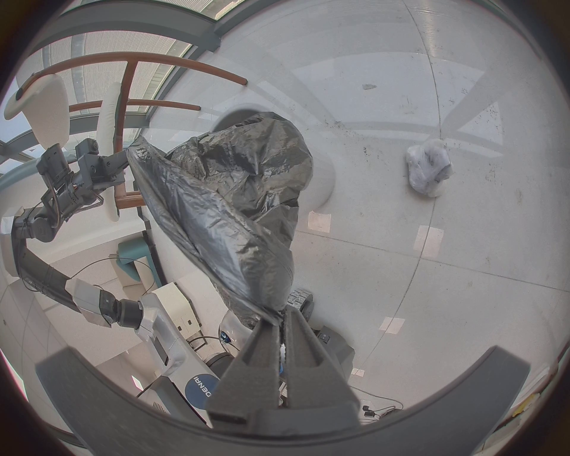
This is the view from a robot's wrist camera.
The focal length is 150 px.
Which of the spot at pixel (322, 223) and the spot at pixel (340, 129) is at the front, depth-wise?
Looking at the spot at pixel (322, 223) and the spot at pixel (340, 129), the camera sits closer to the spot at pixel (340, 129).
The spot at pixel (389, 180) — depth?
Along the camera's viewing axis, the spot at pixel (389, 180) is 302 mm out.
Kindly provide the distance between the spot at pixel (166, 109) and the spot at pixel (406, 224).
The estimated distance from the spot at pixel (406, 224) to the spot at pixel (166, 109) is 1598 mm.
What distance is the spot at pixel (208, 107) from the camera at?
The spot at pixel (208, 107) is at a depth of 553 mm.
